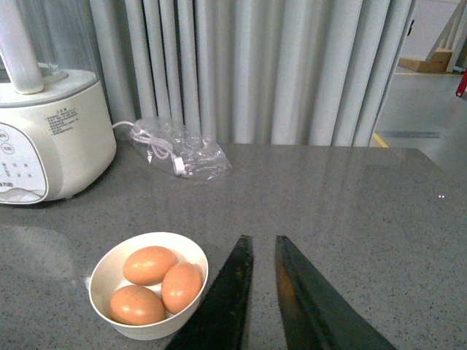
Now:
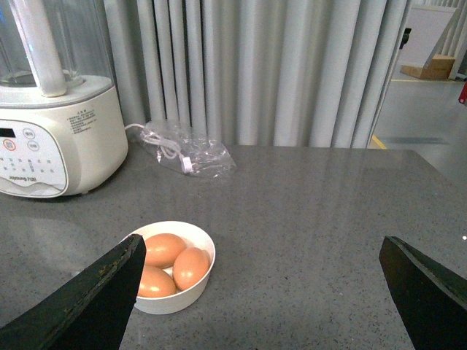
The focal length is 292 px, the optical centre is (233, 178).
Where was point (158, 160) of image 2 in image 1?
[149, 160]
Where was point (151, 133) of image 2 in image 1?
[141, 131]
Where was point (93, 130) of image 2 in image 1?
[74, 130]
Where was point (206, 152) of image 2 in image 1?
[199, 153]
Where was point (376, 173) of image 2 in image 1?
[379, 173]
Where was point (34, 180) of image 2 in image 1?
[11, 185]
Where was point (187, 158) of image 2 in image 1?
[180, 159]
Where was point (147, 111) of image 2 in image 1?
[137, 107]
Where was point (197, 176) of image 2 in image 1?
[190, 178]
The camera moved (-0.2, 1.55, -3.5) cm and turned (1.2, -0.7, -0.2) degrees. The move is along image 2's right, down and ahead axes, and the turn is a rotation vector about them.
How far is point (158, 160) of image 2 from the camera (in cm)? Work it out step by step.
Same point in image 1: (149, 160)
Lens distortion: small
Without the rotation = (149, 160) rotated by (-1.2, 0.7, 0.2) degrees = (153, 166)
Shift in y = 166 - 160 = 6 px, too small to triangulate
Estimated depth ≈ 62.7 cm
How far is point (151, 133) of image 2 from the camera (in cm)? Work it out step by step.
Same point in image 1: (141, 131)
Lens distortion: small
Without the rotation = (141, 131) rotated by (-1.2, 0.7, 0.2) degrees = (145, 137)
Shift in x = 145 - 151 = -6 px, too small to triangulate
Estimated depth ≈ 67.7 cm
